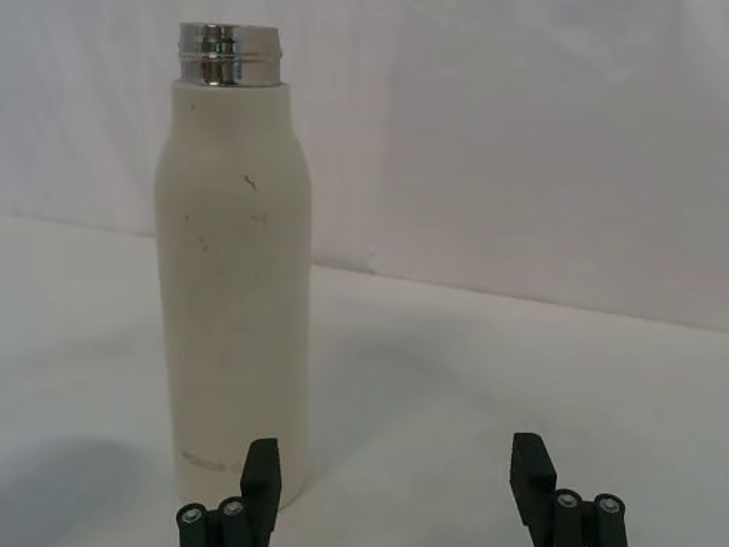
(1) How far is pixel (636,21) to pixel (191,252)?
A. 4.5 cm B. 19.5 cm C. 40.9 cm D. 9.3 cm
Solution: C
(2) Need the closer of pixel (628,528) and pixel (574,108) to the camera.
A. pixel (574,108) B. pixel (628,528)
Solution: B
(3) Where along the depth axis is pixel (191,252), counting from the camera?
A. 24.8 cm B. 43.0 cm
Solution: A
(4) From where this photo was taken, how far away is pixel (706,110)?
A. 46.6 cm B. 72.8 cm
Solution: A
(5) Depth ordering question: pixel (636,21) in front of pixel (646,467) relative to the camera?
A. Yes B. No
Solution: B
